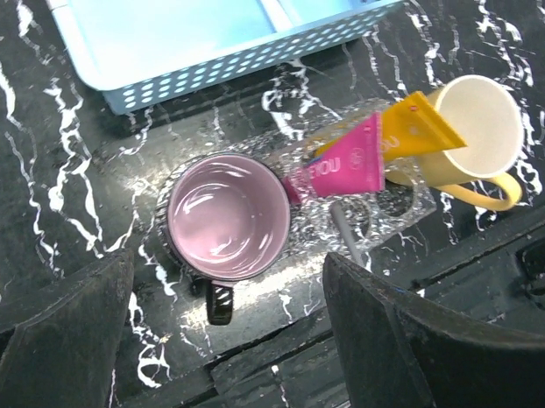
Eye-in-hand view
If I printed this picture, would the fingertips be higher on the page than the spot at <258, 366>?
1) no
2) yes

2

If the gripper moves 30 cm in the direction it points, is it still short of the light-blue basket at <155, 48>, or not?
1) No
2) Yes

1

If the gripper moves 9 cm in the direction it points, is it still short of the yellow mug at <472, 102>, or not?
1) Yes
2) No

1

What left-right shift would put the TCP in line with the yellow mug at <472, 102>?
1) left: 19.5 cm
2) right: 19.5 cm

2

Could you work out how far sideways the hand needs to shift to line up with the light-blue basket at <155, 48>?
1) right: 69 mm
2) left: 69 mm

2

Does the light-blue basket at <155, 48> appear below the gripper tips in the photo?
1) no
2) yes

1

